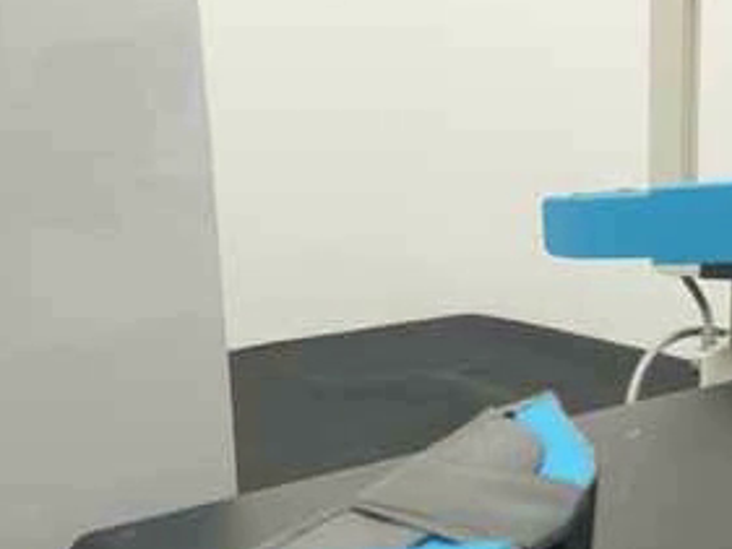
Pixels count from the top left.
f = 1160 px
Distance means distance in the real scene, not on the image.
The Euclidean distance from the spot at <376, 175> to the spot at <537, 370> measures 0.36 m.
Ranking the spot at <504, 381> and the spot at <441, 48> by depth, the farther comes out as the spot at <441, 48>.
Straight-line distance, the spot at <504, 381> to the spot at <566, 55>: 0.39 m.
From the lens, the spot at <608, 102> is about 1.24 m away.
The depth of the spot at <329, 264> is 1.35 m.
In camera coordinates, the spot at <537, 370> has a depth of 1.14 m.
